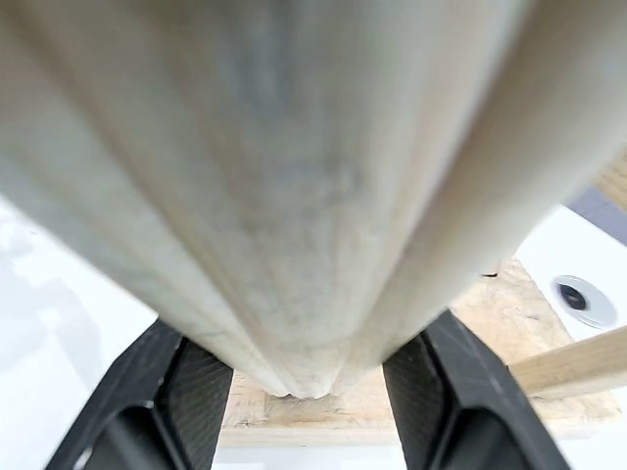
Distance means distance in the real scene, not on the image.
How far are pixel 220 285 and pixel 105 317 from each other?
0.181 m

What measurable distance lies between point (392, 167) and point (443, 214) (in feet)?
0.040

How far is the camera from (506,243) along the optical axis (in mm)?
47

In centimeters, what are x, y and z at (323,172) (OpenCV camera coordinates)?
(0.2, -1.0, 3.7)

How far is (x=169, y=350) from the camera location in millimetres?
61

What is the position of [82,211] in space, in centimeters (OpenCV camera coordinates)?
(-3.2, -0.6, 4.2)

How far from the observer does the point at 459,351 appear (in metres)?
0.060

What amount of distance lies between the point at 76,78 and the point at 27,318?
22.5cm

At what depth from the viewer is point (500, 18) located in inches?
1.16

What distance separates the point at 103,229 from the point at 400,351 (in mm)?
64

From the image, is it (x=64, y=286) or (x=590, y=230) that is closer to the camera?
(x=64, y=286)

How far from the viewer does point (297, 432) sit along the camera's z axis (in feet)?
0.383

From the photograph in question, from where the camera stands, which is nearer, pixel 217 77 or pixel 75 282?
pixel 217 77

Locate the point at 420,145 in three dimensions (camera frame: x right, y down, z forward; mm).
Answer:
(14, -13, 37)

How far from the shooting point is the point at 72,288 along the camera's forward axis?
0.202 m

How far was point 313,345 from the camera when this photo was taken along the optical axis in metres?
0.064

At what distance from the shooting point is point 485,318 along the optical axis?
0.173 meters

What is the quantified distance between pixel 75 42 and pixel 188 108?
13 mm

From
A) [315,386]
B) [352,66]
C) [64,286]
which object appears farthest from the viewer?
[64,286]

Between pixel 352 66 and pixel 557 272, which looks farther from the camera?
pixel 557 272

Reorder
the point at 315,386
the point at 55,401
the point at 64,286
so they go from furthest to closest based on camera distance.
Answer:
the point at 64,286
the point at 55,401
the point at 315,386

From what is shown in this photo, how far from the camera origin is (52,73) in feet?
0.107
